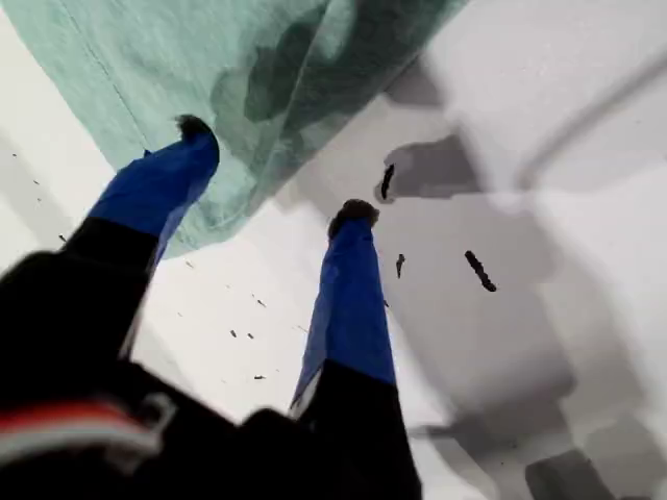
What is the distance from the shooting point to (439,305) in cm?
17.4

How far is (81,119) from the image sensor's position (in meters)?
0.20

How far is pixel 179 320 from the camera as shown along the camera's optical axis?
0.25 metres

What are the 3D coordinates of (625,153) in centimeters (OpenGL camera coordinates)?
(7.0, 2.3, -12.3)

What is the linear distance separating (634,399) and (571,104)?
101mm

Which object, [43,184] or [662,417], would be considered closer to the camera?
[662,417]

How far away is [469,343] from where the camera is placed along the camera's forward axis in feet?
0.59

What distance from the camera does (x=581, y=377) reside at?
168 mm

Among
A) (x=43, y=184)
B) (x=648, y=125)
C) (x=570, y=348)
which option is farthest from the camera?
(x=43, y=184)

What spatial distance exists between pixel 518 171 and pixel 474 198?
0.01 meters

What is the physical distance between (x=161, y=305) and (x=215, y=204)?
0.08m

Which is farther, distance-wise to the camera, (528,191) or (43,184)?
(43,184)

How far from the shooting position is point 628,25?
0.356 ft

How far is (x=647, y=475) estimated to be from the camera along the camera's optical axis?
0.597 feet

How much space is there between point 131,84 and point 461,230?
120mm

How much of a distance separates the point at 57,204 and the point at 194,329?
0.277 ft

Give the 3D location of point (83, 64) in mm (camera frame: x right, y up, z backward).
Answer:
(-85, 65, -179)

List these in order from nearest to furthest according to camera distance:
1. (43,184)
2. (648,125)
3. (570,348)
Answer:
(648,125)
(570,348)
(43,184)

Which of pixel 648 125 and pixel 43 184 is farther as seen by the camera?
pixel 43 184

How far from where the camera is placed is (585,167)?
0.13 m

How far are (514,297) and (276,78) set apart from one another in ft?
0.32

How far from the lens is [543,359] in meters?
0.17

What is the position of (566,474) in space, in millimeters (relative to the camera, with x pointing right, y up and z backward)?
(91, -87, -199)
